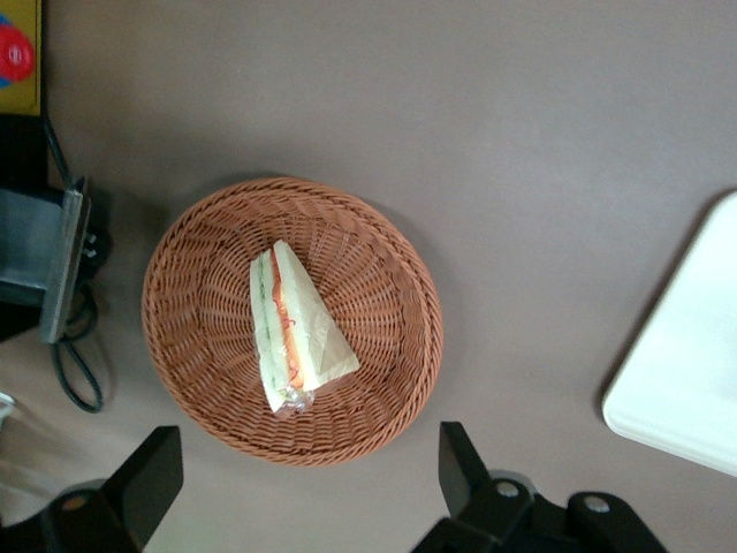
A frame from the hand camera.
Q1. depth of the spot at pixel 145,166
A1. 45.0 centimeters

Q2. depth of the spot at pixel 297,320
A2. 37.8 centimeters

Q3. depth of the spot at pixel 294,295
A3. 38.8 centimeters

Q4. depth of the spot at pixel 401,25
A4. 39.0 centimeters

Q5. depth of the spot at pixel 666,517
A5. 49.9 centimeters

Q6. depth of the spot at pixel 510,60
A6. 38.9 centimeters

